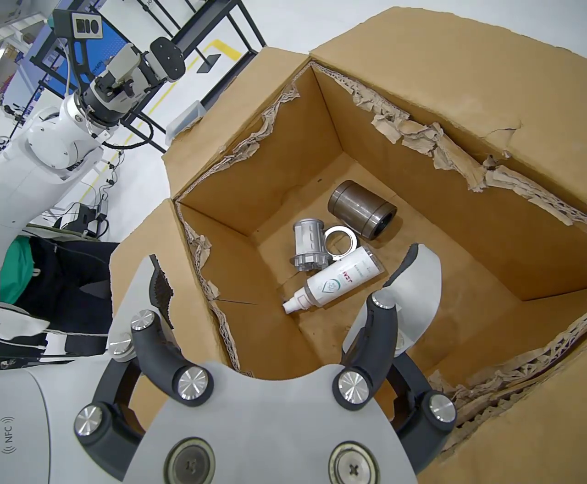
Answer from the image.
i need the depth for the white spray bottle at <342, 279>
In m, please. -> 0.270 m.
From the viewpoint of this shot, is point <465, 65> under 0.076 m away? Yes or no? -> No.
What's the distance to the dark metal cylinder at <362, 209> from the camera position (m)? -> 0.270 m.
Let me check the distance from the white spray bottle at <342, 279> to the dark metal cylinder at <362, 209>. In m, please. -> 0.090 m.
Looking at this photo, is point <262, 126> or point <167, 285> farther from where the picture was taken? -> Point <262, 126>.
